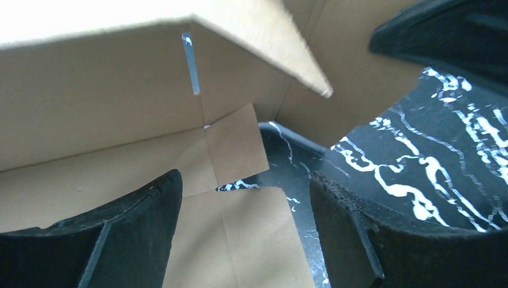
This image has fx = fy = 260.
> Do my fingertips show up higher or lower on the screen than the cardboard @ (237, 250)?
Higher
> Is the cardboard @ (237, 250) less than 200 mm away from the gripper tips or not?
Yes
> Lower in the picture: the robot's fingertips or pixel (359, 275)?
Pixel (359, 275)
